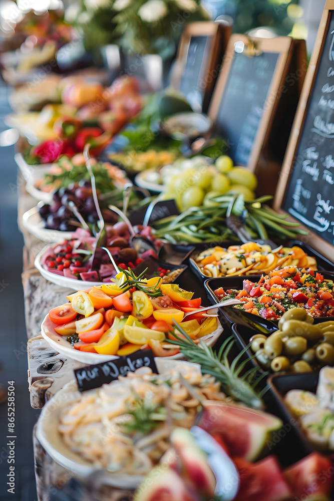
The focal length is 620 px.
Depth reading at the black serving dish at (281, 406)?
It's about 64cm away.
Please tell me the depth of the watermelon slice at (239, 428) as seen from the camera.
About 61cm.
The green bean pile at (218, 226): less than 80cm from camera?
no
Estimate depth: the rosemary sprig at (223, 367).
Roughly 69cm.
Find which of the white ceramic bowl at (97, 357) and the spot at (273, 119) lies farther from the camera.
The spot at (273, 119), by depth.
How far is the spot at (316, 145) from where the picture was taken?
The spot at (316, 145) sits about 105cm away.
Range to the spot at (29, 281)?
101cm.
